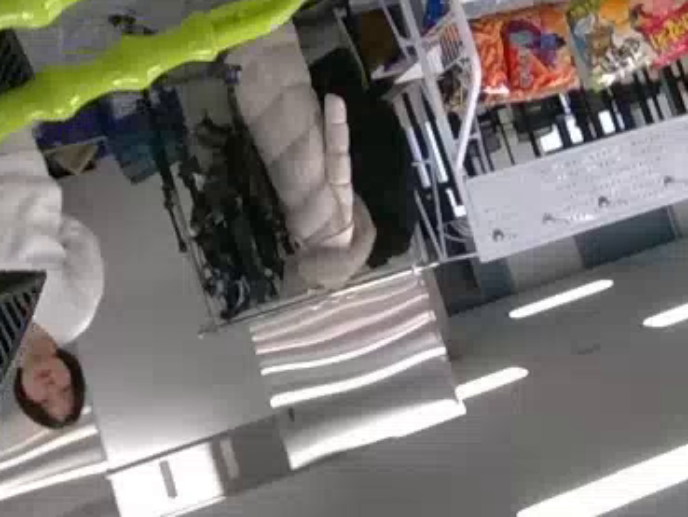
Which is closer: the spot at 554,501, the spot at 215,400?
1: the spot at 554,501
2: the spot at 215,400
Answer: 1
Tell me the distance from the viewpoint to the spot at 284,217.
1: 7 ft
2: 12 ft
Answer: 2
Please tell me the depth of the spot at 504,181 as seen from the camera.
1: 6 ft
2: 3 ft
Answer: 1
